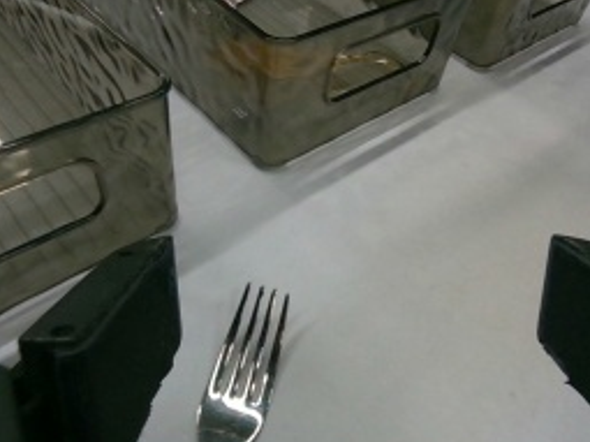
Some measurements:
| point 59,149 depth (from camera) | 0.165 metres. |
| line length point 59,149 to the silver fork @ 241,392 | 0.106 metres. |
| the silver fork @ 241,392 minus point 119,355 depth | 0.115 metres. |
